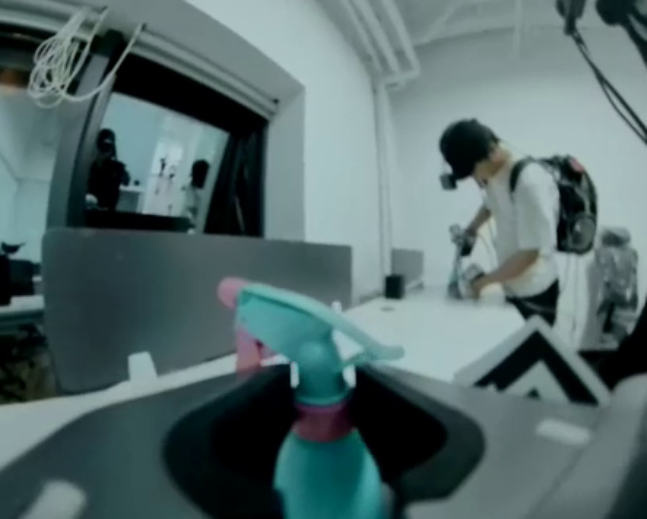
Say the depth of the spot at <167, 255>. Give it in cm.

Somewhere near 31.6cm.

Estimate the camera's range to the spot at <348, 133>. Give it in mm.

Around 1267mm.

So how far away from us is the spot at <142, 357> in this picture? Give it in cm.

Estimated at 27.4cm.

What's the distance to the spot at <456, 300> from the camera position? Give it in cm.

Its depth is about 93.8cm.

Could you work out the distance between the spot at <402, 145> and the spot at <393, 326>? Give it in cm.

About 201.9cm, straight-line.

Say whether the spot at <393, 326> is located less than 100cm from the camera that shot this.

Yes

